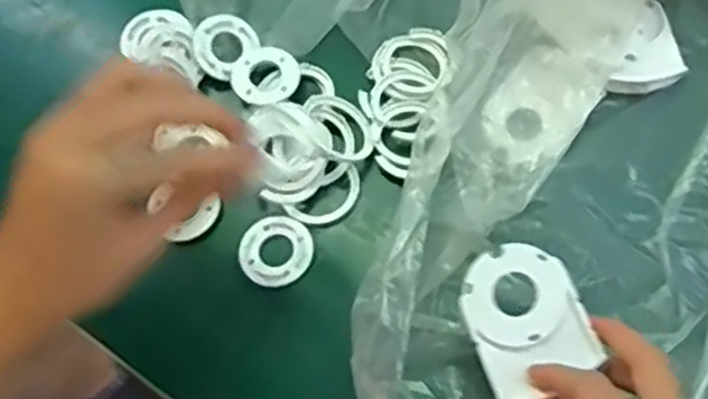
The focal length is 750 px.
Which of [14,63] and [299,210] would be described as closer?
[299,210]

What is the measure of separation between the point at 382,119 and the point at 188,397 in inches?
8.09

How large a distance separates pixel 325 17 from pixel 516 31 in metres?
0.14

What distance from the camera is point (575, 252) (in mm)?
426

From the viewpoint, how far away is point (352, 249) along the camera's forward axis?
47.5cm

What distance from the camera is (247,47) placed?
1.698 ft

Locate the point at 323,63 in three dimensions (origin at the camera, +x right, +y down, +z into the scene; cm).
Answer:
(-2.0, -9.4, 52.0)

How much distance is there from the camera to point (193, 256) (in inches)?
18.59

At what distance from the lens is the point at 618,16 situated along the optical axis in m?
0.47

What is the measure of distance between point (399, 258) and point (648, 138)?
187 mm

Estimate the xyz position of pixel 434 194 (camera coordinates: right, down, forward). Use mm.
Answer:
(50, -3, 460)

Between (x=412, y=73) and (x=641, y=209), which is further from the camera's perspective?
(x=412, y=73)

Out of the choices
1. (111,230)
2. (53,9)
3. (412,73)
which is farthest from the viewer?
(53,9)

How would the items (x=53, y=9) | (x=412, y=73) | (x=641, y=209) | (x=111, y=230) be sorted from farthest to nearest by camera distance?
1. (x=53, y=9)
2. (x=412, y=73)
3. (x=641, y=209)
4. (x=111, y=230)

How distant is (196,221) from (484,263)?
0.18 metres

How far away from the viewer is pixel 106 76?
1.117ft

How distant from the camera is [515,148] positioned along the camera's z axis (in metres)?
0.46

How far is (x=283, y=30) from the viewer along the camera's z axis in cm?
52.7

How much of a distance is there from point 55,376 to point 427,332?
90.1 centimetres

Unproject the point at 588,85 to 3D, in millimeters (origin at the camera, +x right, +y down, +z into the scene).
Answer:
(145, -70, 449)

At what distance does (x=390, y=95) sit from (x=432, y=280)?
130mm

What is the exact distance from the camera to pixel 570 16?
1.526ft

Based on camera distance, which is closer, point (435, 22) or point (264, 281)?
point (264, 281)
